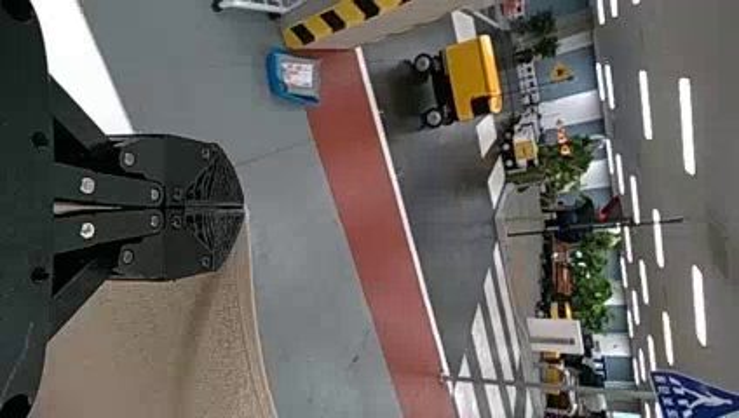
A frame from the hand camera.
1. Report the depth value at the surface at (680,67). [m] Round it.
4.90
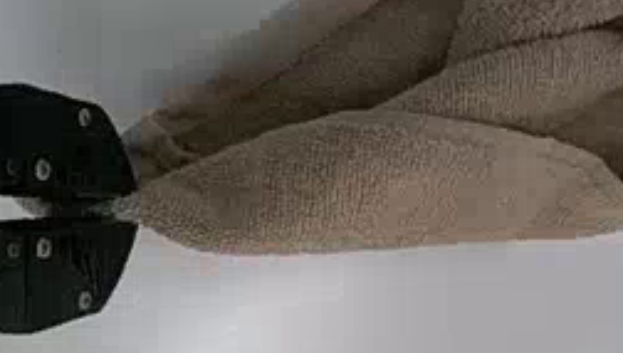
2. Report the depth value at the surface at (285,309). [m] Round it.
0.28
